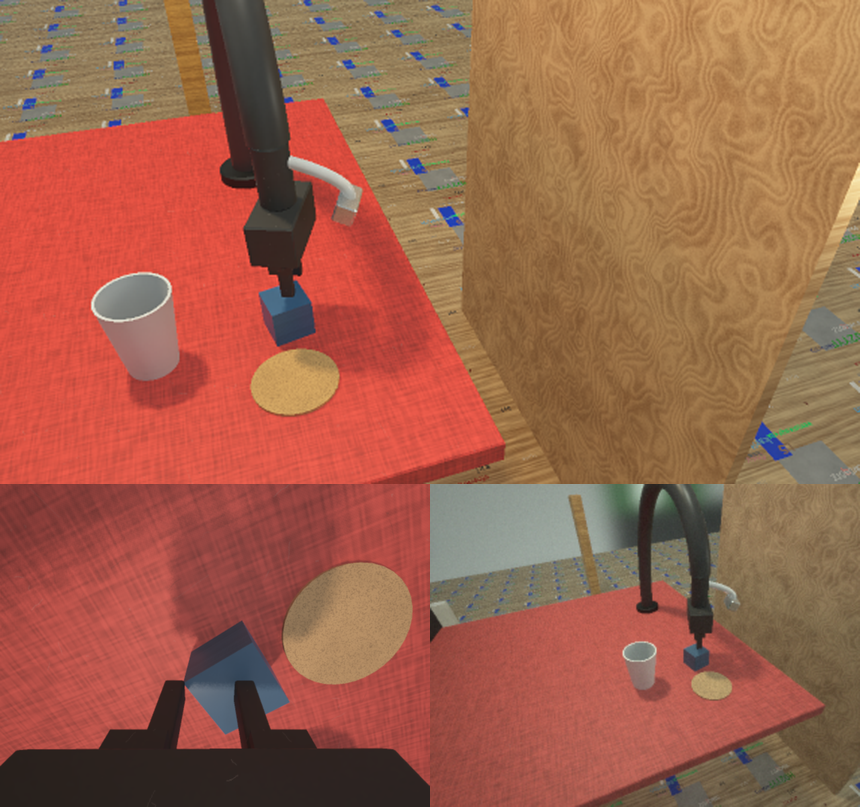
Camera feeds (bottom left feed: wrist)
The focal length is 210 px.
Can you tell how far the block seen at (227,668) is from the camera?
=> 127 mm
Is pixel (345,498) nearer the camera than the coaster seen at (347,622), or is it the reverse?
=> Pixel (345,498)
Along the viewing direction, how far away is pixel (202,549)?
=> 148 mm
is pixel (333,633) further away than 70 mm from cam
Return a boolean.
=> True
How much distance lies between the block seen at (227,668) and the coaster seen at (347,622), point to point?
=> 106 mm
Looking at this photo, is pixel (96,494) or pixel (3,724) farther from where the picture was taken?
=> Pixel (3,724)
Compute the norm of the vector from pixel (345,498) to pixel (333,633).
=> 91 mm
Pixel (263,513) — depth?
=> 140 mm
